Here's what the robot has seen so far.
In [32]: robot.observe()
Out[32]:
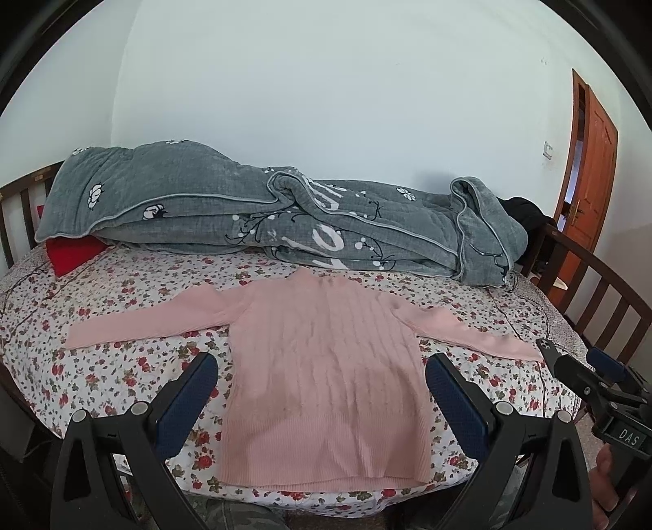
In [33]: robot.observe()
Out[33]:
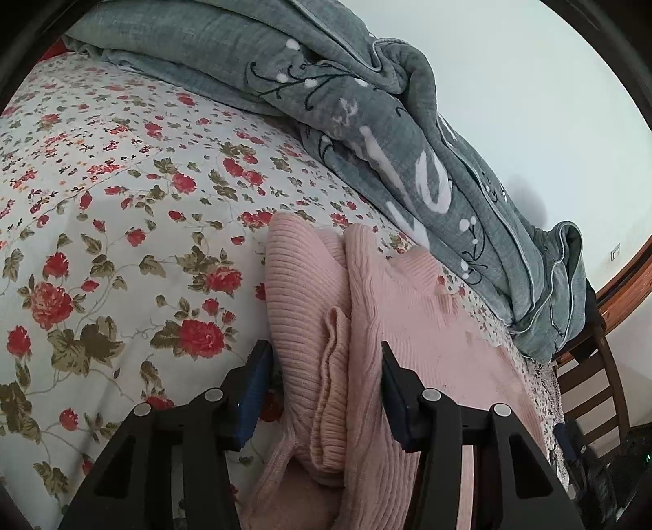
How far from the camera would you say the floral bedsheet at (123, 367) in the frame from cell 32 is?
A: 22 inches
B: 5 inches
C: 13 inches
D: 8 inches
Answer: C
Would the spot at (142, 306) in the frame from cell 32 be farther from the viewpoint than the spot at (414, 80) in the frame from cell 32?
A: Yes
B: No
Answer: B
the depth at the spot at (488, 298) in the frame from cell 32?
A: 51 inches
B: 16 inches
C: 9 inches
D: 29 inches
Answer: D
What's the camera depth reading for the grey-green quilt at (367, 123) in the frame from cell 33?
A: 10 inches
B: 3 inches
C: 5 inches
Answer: A
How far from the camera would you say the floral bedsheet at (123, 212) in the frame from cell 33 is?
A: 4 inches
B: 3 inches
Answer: A
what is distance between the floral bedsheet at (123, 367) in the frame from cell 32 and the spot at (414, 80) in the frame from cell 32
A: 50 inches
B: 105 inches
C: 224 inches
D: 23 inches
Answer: A
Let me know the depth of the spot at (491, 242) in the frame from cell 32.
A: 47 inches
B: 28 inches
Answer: B
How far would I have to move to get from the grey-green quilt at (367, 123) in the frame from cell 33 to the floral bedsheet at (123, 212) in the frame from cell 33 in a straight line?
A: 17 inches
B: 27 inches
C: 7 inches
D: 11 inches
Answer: D
